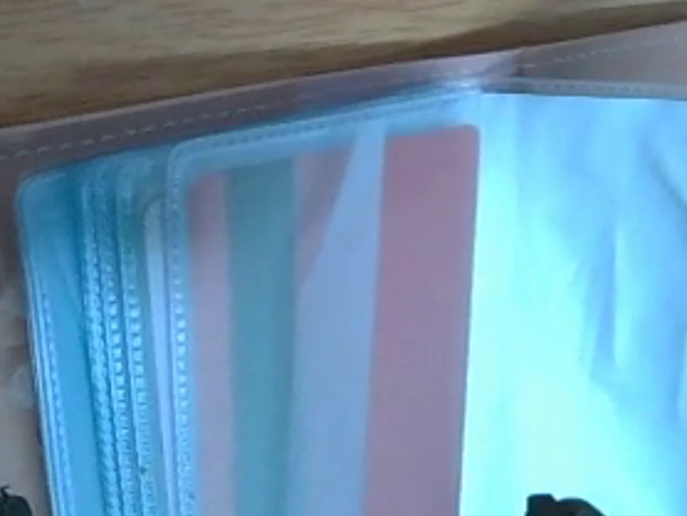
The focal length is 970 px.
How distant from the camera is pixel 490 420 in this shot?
17.9cm

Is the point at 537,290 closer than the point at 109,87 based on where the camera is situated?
No

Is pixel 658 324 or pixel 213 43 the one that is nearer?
pixel 213 43

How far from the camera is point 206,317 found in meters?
0.132

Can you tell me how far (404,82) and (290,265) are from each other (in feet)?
0.124

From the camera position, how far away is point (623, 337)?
17.9cm

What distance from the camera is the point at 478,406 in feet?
0.576

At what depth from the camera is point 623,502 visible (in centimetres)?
19.3

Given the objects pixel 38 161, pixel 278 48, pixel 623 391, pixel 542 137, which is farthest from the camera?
pixel 623 391

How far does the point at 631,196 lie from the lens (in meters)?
0.166

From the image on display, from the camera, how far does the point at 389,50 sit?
155 millimetres

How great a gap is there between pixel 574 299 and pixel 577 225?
1.4cm

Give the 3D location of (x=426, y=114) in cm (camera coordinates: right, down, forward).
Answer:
(1.2, -2.2, 14.5)

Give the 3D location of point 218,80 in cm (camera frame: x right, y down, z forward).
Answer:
(-1.8, -2.6, 13.9)

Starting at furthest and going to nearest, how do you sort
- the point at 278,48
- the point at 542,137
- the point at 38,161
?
1. the point at 542,137
2. the point at 278,48
3. the point at 38,161

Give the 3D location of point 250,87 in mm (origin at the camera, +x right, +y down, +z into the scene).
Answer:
(-14, -25, 141)

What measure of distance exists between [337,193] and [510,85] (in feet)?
0.130

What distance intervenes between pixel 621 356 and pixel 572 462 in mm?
24

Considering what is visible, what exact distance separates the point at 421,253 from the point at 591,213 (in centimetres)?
3.5

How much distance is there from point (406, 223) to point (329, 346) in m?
0.022

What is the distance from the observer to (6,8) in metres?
0.119

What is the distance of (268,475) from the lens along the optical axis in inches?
5.76
